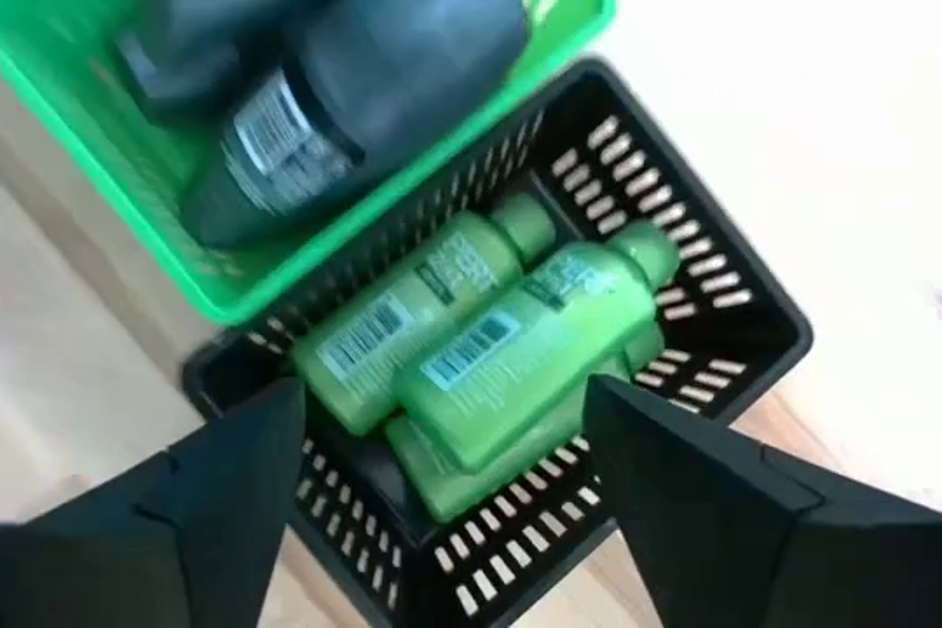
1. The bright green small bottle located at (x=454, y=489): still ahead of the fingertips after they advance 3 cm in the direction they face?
yep
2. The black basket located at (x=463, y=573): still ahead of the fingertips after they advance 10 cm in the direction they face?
nope
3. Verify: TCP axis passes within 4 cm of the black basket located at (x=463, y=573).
nope
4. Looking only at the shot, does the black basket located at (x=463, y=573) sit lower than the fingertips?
yep
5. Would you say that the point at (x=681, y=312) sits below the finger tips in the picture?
nope
